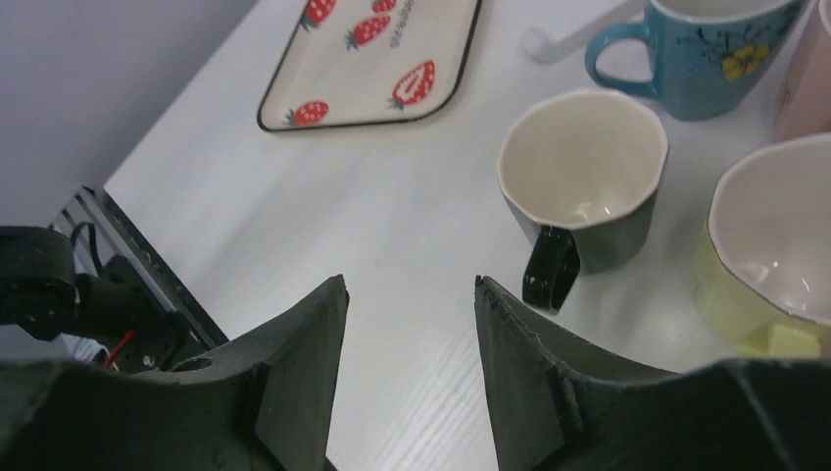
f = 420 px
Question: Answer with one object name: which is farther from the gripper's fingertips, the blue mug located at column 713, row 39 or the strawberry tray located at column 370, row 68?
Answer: The strawberry tray.

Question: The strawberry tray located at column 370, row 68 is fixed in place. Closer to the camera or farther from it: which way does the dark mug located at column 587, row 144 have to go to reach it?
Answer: Farther.

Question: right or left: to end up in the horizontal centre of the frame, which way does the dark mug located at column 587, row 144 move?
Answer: Left.

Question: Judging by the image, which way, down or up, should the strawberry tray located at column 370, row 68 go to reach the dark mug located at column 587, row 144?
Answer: Down.

